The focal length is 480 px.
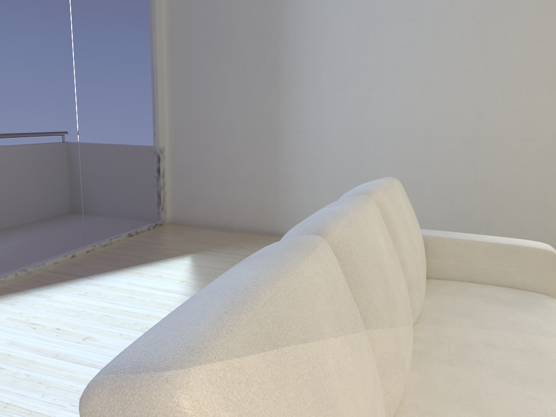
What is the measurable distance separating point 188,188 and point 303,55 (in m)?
1.68

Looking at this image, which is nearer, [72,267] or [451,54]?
[72,267]

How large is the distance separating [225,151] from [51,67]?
64.7 inches

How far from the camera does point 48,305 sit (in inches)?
109

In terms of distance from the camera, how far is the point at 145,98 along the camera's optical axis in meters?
4.38

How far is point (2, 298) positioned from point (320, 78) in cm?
285

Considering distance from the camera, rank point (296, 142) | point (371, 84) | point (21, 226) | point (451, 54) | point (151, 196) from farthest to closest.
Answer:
point (151, 196)
point (296, 142)
point (371, 84)
point (451, 54)
point (21, 226)

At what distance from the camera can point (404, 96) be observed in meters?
3.87

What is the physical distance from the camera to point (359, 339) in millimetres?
947

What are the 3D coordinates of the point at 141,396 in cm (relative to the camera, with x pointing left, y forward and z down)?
(15, 51, 20)

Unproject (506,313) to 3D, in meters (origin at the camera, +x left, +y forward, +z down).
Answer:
(-0.86, 1.81, 0.39)

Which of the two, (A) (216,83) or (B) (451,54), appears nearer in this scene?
(B) (451,54)

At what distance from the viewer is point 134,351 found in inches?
23.3

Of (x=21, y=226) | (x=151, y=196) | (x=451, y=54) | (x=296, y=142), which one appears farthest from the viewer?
(x=151, y=196)

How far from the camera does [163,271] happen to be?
339 cm

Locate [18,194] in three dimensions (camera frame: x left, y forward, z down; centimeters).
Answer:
(172, 320, -9)

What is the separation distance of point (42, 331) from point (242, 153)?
247 cm

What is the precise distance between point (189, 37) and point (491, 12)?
8.37ft

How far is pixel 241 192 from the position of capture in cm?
453

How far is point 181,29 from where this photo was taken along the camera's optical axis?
4.45 meters

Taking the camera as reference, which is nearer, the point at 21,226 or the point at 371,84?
the point at 21,226

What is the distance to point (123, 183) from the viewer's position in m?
4.20

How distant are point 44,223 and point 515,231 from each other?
139 inches
